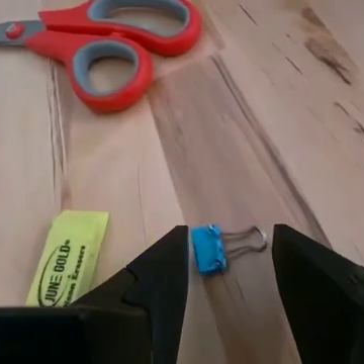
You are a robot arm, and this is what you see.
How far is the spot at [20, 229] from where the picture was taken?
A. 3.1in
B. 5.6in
B.
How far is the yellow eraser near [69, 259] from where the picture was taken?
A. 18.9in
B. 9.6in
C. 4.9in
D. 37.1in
C.
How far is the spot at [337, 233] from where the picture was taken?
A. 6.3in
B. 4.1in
B.
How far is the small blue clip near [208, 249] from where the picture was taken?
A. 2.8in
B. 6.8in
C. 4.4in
C.
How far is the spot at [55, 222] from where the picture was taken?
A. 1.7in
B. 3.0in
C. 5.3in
C.
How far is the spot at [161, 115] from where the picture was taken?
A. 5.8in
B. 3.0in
A.
